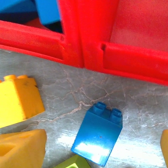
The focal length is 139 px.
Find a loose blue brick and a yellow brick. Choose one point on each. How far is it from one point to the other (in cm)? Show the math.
Loose blue brick: at (98, 135), depth ≈ 11.0 cm
Yellow brick: at (15, 101), depth ≈ 12.0 cm
Difference across the image ≈ 7.7 cm
Depth difference = 12.0 − 11.0 = 1.0 cm
Straight-line distance = √(difference across the image² + depth difference²) = √(7.7² + 1.0²) = 7.8 cm
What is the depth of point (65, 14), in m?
0.075
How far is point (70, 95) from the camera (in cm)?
14.7
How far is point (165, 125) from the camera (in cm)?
13.5
